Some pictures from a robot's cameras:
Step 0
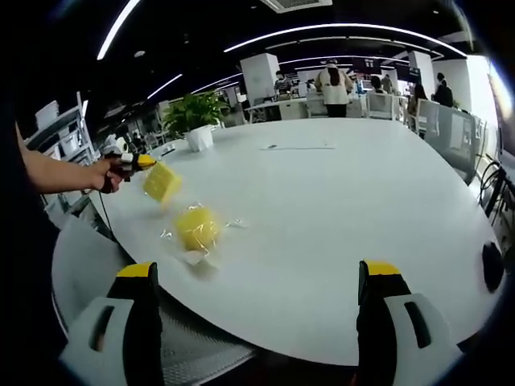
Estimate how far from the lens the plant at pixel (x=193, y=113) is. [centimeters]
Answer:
74.6
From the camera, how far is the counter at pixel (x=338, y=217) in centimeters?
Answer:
26.9
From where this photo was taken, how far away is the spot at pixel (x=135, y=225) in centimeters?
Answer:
38.4
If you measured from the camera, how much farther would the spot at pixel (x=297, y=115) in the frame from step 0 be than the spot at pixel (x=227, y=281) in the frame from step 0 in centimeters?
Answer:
272.8
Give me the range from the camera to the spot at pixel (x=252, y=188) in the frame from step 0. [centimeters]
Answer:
41.7
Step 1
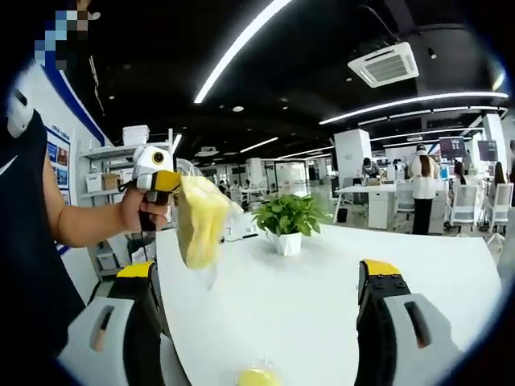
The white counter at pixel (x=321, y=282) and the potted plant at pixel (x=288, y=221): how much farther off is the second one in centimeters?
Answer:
19.0
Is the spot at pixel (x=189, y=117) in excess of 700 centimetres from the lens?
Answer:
no
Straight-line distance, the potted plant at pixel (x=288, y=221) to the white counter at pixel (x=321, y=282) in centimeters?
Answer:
30.5
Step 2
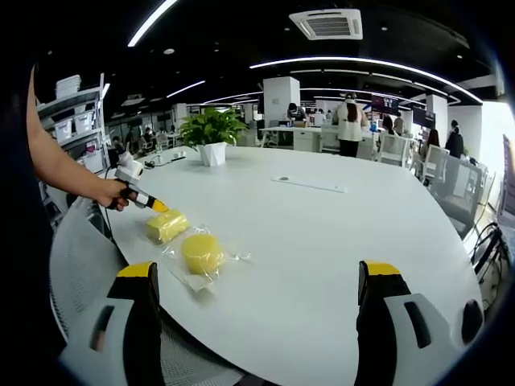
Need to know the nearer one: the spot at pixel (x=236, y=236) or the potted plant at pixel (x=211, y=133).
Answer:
spot at pixel (x=236, y=236)
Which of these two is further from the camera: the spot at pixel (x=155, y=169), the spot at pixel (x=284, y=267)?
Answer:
spot at pixel (x=155, y=169)
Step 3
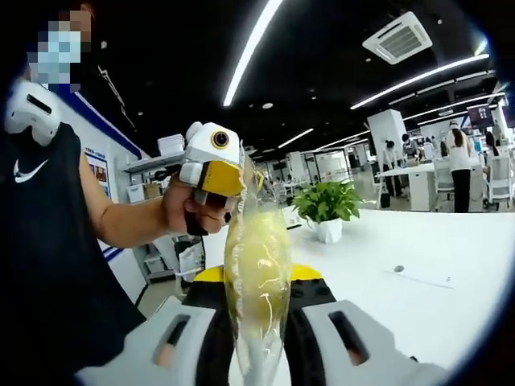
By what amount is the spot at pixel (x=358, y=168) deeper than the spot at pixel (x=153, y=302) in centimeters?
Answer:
412.3
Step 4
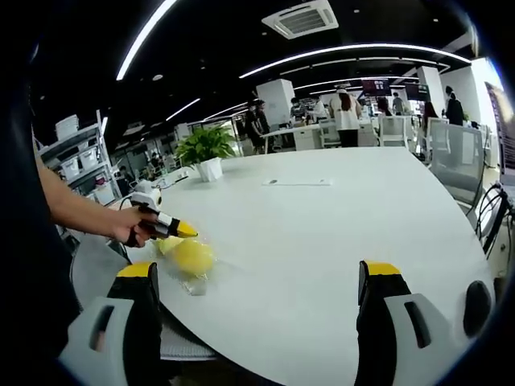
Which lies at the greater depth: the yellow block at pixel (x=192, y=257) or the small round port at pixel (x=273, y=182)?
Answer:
small round port
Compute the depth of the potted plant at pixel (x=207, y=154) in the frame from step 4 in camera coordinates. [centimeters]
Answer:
91.1
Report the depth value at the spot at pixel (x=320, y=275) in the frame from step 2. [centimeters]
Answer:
25.3
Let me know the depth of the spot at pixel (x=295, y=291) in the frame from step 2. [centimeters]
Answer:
23.0
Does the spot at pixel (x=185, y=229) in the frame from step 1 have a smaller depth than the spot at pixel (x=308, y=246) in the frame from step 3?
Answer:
yes
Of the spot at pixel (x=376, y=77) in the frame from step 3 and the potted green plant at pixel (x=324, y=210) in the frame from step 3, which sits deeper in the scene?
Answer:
spot at pixel (x=376, y=77) in the frame from step 3
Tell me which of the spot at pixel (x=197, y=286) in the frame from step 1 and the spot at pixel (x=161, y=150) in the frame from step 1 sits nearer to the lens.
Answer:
spot at pixel (x=161, y=150) in the frame from step 1
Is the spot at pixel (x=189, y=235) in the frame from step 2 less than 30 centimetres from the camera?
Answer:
no
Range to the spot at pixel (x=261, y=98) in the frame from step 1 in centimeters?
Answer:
293.2
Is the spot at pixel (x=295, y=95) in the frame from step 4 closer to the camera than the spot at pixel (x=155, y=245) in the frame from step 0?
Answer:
no
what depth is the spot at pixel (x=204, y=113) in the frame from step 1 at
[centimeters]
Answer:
330.8
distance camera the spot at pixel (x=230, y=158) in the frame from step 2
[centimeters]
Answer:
106.7
